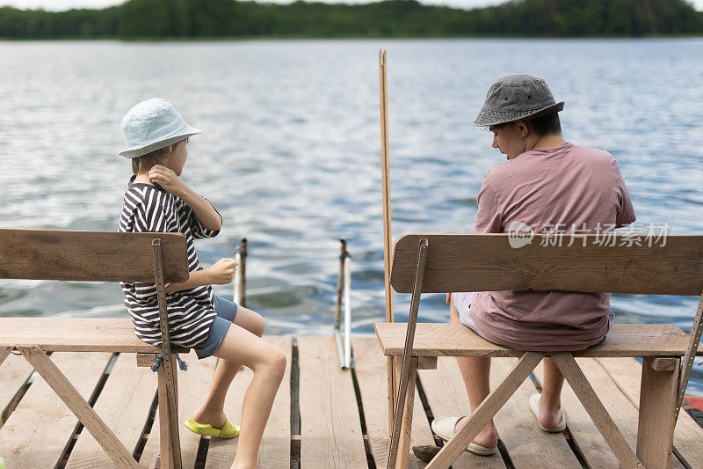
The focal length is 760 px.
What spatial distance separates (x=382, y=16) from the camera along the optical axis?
7362 cm

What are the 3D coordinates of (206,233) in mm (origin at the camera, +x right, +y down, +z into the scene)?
(-524, -3, 2752)

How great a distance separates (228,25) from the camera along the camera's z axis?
79.3 m

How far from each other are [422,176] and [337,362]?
946 centimetres

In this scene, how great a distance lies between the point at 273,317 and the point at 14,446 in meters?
3.17

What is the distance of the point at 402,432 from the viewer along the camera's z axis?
8.62 ft

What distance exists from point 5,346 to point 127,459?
559 millimetres

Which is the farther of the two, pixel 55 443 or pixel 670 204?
pixel 670 204

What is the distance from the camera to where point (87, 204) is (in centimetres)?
1025

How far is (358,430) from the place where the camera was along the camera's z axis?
3168 millimetres

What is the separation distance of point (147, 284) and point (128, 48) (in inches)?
2951

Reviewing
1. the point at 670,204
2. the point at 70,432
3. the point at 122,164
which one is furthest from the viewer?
the point at 122,164

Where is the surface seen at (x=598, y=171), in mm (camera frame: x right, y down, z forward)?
(802, -205, 2475)

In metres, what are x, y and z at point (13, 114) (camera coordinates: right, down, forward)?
(-9.55, -3.38, 21.56)

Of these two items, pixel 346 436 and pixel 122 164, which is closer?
pixel 346 436

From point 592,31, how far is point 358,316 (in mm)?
43827

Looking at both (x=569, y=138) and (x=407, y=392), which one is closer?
(x=407, y=392)

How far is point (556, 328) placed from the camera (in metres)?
2.54

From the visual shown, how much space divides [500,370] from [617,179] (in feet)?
5.04

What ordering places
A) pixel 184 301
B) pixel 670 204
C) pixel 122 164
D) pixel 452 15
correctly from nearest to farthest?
pixel 184 301 → pixel 670 204 → pixel 122 164 → pixel 452 15

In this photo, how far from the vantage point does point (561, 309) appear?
98.6 inches

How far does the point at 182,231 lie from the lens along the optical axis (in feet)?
8.81

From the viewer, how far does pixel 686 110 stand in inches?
495
